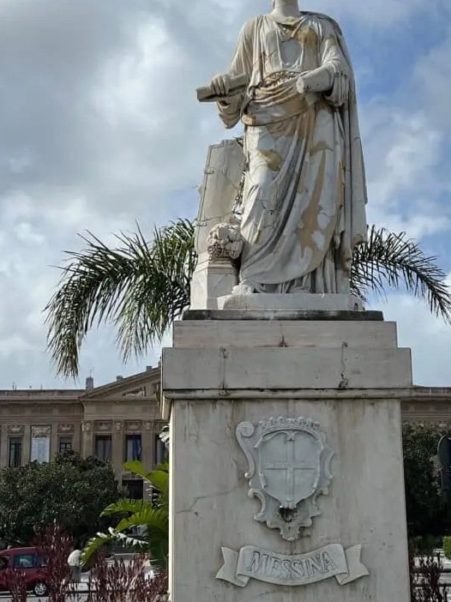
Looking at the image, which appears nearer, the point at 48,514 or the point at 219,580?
the point at 219,580

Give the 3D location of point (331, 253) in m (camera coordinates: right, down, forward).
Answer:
(0.80, -0.36, 6.40)

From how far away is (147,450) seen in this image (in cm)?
7796

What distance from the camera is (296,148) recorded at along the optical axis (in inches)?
254

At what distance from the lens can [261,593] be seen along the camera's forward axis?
5.15 meters

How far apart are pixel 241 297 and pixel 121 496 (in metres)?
43.7

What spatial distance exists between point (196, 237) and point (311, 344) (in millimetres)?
1854

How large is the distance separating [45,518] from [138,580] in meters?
40.9

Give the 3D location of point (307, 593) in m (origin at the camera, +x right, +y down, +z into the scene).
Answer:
(0.51, 1.81, 5.16)

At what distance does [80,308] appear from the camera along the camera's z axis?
34.1 feet

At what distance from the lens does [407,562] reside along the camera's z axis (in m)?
5.23

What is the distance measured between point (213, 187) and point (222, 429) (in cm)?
267

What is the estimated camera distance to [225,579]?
516cm

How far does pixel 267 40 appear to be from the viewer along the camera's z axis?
6.71 metres

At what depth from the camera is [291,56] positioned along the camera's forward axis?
670cm

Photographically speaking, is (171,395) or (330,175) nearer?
(171,395)

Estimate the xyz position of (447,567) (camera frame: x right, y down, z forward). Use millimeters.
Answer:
(8050, 9635, 30003)

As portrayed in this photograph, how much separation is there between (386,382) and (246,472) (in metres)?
1.08

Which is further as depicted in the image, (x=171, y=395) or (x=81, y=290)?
(x=81, y=290)

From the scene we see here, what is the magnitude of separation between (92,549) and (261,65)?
5.34m

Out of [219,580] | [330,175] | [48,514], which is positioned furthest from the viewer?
[48,514]

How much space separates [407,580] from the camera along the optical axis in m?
5.21

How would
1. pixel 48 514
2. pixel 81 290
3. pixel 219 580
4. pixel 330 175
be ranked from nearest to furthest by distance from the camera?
pixel 219 580 < pixel 330 175 < pixel 81 290 < pixel 48 514
